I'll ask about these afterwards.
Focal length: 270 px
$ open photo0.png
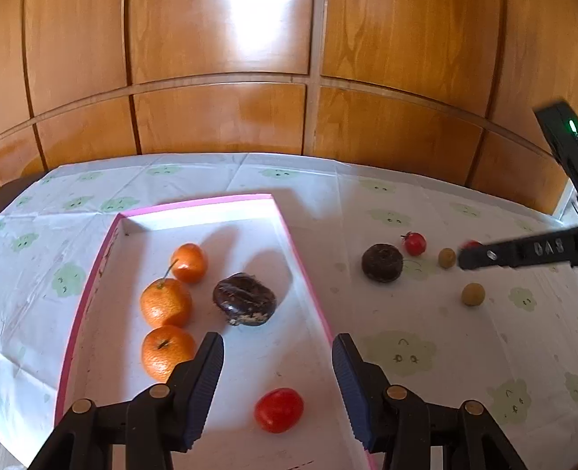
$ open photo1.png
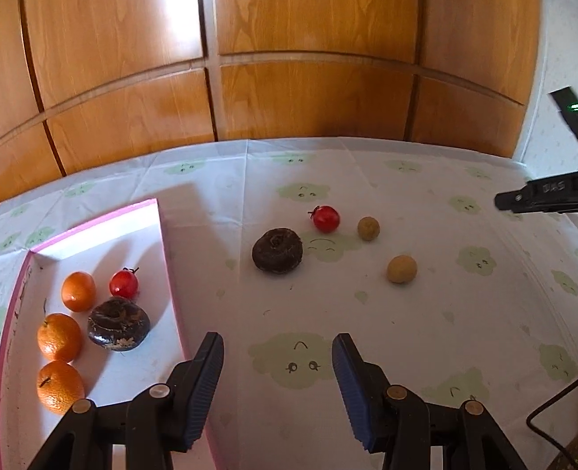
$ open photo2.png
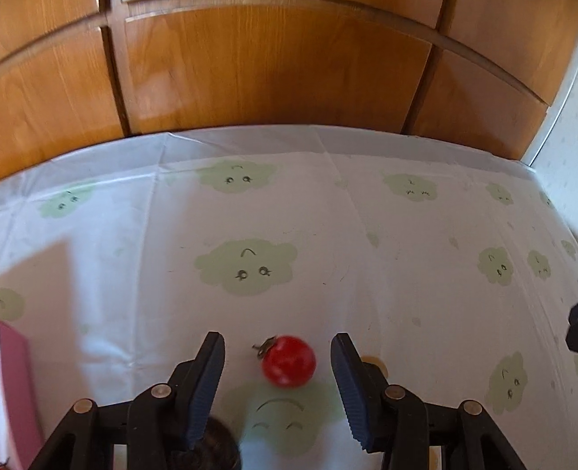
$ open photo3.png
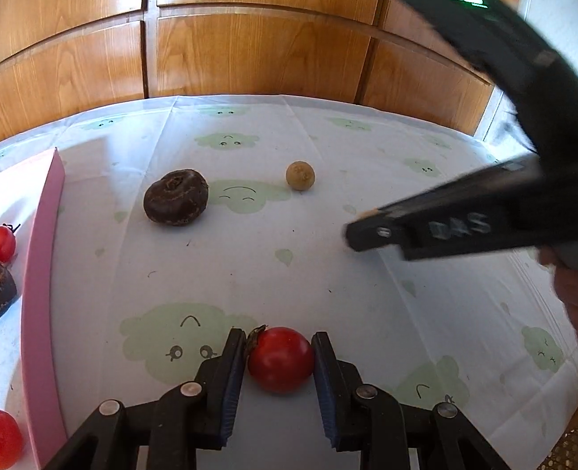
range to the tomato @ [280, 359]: 95 mm
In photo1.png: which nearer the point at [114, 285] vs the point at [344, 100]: the point at [114, 285]
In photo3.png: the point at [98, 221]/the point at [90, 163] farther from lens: the point at [90, 163]
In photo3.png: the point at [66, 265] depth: 126 mm
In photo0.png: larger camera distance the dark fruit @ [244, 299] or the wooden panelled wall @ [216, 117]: the wooden panelled wall
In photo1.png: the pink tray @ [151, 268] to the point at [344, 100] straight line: 433 mm
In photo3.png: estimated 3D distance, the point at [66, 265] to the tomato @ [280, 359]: 141 mm
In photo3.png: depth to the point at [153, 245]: 152 mm
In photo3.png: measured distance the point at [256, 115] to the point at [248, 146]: 91 mm
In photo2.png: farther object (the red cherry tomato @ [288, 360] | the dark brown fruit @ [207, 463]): the red cherry tomato
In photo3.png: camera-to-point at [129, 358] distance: 100 mm
